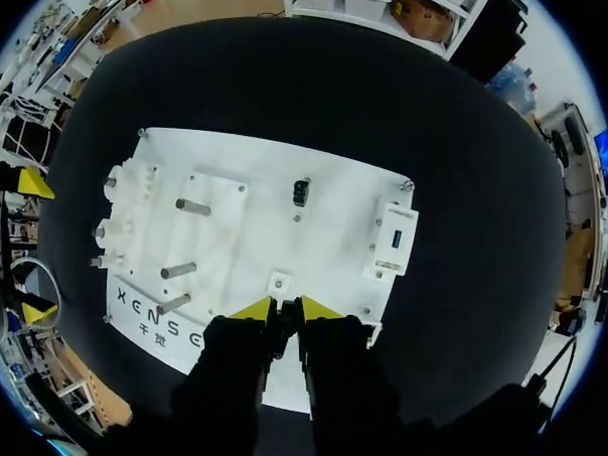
1. Which is nearest the camera out of point (351, 321) and point (395, 133)?
point (351, 321)
2. How far back from the lens is point (278, 129)?
about 18.2 centimeters
3. Checking: how far is the small white socket block located at (278, 283) from my camera right now?
about 16.7 centimeters
